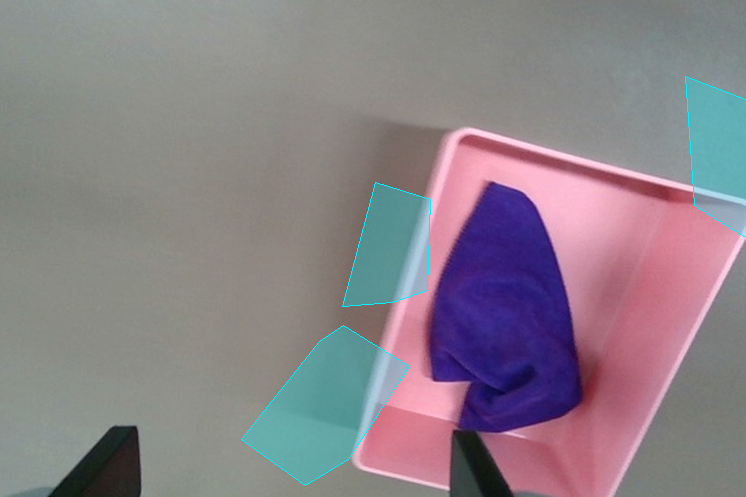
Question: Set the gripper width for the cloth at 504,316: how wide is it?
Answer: 13.2 cm

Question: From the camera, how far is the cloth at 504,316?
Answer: 50.9 cm

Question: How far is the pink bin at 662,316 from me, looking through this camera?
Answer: 47.0 cm

